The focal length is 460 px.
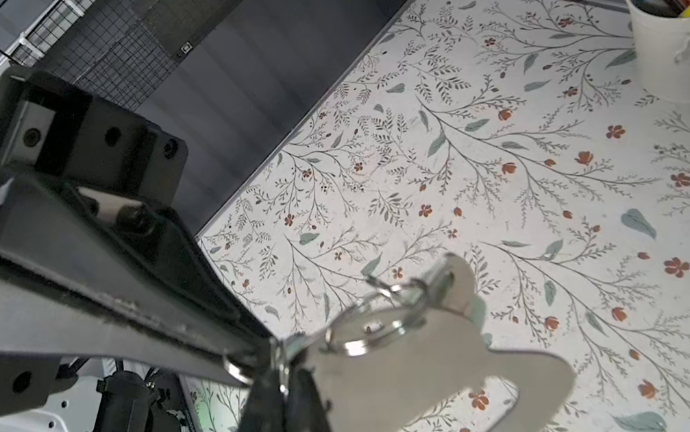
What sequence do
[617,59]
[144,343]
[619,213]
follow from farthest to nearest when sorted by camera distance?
[617,59] > [619,213] > [144,343]

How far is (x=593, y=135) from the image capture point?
0.530m

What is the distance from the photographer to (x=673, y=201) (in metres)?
0.469

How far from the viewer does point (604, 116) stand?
53.3cm

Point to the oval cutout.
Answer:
(435, 369)

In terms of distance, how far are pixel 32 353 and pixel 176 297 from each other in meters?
0.039

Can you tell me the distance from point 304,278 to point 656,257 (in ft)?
1.230

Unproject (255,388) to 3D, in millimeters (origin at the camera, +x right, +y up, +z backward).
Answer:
(-17, -29, -90)

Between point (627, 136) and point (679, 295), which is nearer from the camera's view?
point (679, 295)

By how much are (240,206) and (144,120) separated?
0.608 metres

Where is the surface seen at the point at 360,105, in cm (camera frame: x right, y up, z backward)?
(2.0, 16.8, -73.1)

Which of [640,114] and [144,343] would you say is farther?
[640,114]

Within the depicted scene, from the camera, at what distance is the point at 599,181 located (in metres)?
0.507

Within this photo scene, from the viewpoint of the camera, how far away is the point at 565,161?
0.534 metres

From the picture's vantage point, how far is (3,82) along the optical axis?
12.7 cm

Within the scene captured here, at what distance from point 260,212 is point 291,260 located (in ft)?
0.375

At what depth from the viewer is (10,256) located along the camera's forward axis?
116mm

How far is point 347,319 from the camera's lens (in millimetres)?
114
